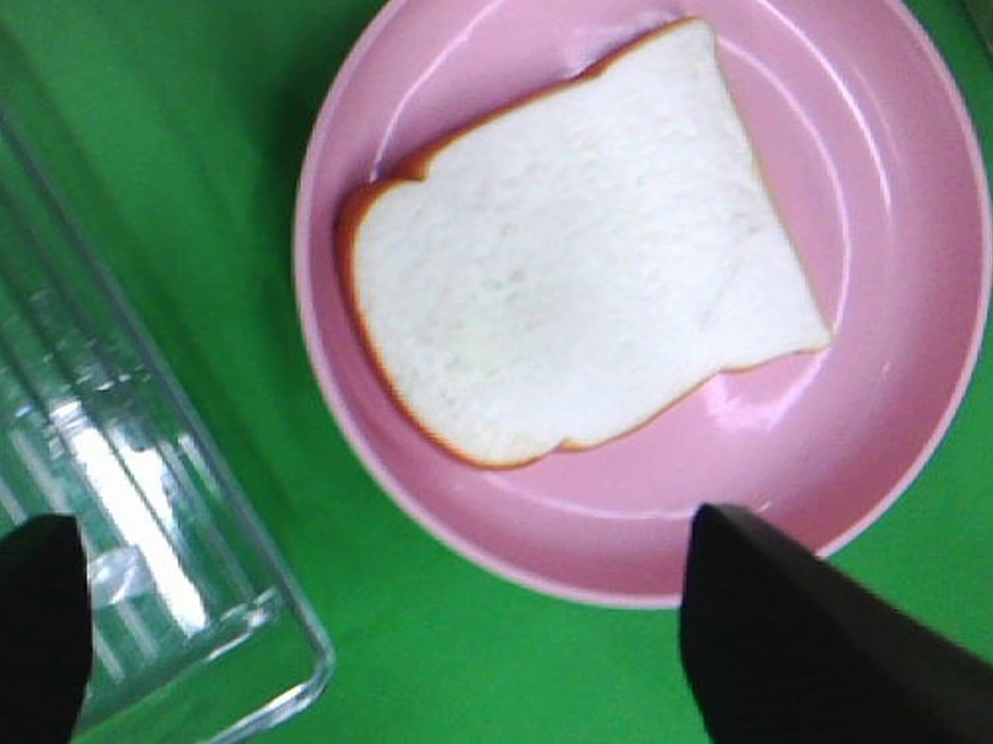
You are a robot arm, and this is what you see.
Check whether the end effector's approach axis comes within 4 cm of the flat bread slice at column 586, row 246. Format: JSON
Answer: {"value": false}
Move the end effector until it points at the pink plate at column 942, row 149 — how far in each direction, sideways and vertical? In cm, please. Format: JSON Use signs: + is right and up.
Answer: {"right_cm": 17.2, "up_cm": 1.6}
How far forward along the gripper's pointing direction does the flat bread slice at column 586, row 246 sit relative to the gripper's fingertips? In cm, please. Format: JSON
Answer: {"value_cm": 16.6}
